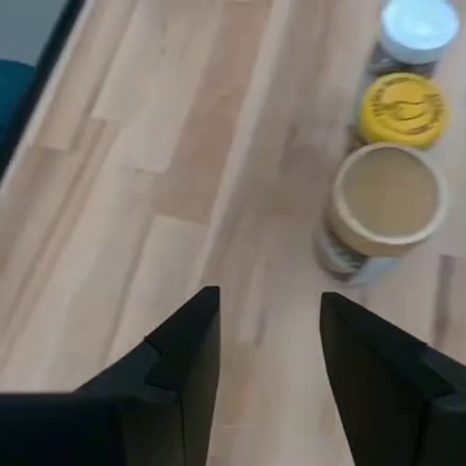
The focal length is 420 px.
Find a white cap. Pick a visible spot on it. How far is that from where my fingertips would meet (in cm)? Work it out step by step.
Where the fingertips would meet: pixel (275, 307), depth ≈ 10.9 cm
White cap: pixel (420, 21), depth ≈ 25.5 cm
Forward = object depth − fingertip depth = 25.5 − 10.9 = 14.6 cm
Right of the fingertips ≈ 10.3 cm
Down from the fingertips ≈ -15.0 cm
Straight-line distance = √(forward² + right² + down²) = √(14.6² + 10.3² + (-15.0)²) = 23.3 cm
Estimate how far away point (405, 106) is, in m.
0.234
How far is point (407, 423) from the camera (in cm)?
6.4
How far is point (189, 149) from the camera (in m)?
0.360
